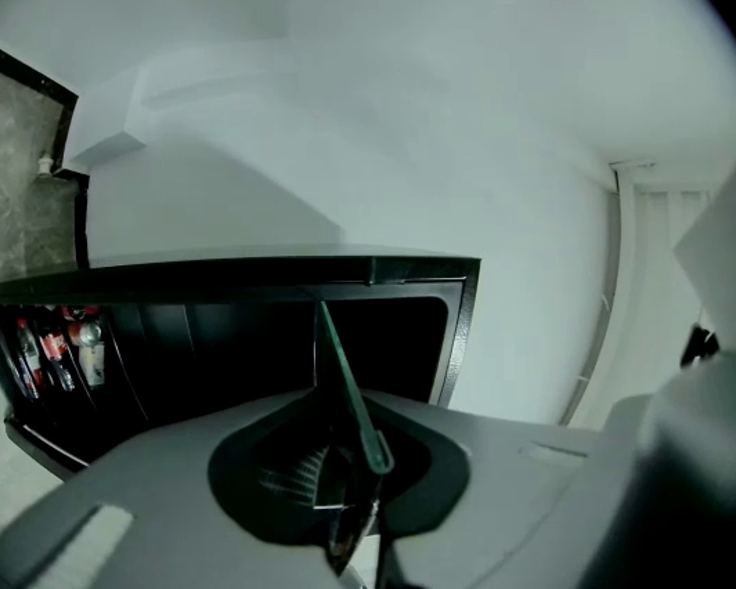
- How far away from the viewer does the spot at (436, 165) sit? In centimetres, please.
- 55 cm
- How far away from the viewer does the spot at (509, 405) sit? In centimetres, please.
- 92 cm
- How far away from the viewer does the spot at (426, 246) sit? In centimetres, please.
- 60 cm
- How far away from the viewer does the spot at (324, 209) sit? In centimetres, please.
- 51 cm
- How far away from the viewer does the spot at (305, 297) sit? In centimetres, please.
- 15 cm
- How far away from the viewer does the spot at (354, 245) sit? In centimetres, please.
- 54 cm
